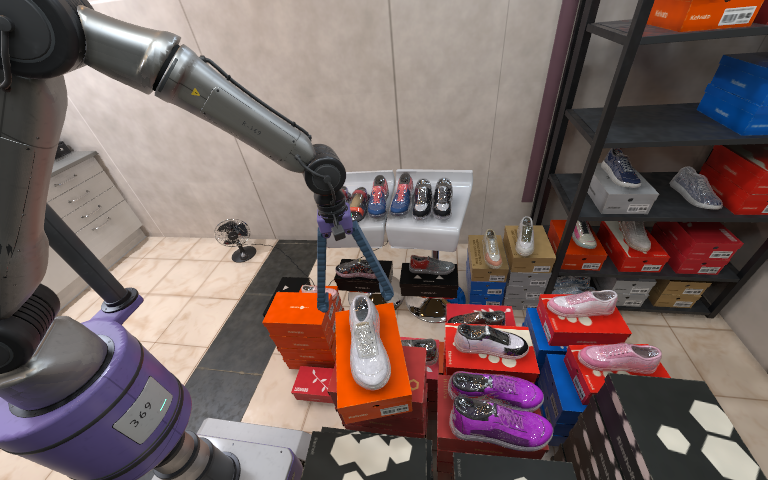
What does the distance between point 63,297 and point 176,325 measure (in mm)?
1090

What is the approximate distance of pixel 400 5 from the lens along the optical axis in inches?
64.94

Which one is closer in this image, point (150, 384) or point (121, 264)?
point (150, 384)

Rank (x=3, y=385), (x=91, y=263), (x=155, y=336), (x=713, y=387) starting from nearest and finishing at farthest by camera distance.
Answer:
(x=3, y=385)
(x=91, y=263)
(x=713, y=387)
(x=155, y=336)

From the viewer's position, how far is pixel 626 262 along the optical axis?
1.722m

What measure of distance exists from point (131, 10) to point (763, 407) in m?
3.932

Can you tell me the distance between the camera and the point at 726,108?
1.333 metres

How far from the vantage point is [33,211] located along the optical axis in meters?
0.506

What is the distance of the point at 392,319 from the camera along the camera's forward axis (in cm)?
112.0

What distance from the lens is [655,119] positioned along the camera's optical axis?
1461 millimetres

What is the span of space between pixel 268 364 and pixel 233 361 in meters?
0.234

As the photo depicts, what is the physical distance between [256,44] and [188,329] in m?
1.903

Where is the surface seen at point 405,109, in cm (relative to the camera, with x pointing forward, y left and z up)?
(198.0, -13.5, 82.1)

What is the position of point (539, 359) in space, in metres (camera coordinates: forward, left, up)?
(1.466, -0.725, -0.557)

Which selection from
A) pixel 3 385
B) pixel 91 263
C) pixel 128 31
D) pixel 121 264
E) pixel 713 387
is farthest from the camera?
pixel 121 264

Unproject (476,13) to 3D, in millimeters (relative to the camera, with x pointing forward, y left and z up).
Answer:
(1622, -477, 1167)

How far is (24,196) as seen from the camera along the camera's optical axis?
1.582ft

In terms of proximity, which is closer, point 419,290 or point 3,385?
point 3,385

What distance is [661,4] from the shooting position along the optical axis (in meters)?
1.186

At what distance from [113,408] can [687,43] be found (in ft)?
8.759

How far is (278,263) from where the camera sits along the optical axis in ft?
8.607

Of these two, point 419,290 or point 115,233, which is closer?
point 419,290

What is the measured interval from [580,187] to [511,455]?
1.164 meters
